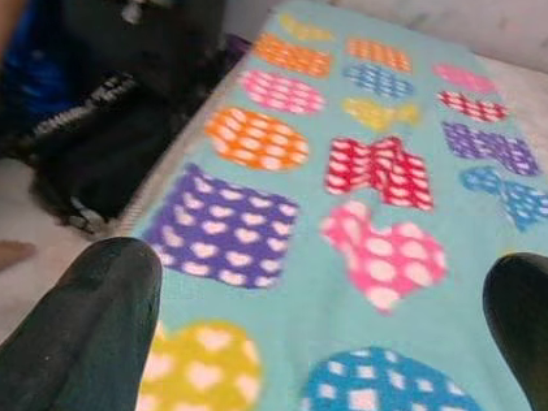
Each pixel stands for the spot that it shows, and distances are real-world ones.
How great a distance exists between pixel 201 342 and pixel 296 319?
73mm

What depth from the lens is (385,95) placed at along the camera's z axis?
0.859 metres

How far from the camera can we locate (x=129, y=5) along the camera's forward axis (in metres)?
1.053

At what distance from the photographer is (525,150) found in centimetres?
79.5

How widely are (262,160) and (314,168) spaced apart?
2.33 inches

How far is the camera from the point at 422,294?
43.0cm

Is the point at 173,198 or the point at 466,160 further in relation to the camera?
the point at 466,160

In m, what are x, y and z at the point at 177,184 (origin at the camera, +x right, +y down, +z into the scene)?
(-0.086, -0.019, 0.482)

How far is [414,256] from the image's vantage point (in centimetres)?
47.5

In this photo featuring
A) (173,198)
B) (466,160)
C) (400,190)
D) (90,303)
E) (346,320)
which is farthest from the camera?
(466,160)

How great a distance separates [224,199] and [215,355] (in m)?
0.184

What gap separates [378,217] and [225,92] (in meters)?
0.293

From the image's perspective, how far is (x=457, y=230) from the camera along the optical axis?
0.534 metres

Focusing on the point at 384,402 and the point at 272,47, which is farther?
the point at 272,47

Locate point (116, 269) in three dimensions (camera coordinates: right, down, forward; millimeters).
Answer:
(-25, 10, 84)

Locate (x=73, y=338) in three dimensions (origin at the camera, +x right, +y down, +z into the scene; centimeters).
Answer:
(-2.5, 1.7, 6.5)

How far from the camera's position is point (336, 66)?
91.8cm

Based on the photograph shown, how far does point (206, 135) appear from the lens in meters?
0.578

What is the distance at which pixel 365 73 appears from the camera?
0.922m

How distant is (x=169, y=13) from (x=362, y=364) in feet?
2.948

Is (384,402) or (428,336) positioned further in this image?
(428,336)

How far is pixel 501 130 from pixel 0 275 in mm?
873

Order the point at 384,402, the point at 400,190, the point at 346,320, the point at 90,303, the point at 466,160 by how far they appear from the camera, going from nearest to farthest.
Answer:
the point at 90,303 < the point at 384,402 < the point at 346,320 < the point at 400,190 < the point at 466,160
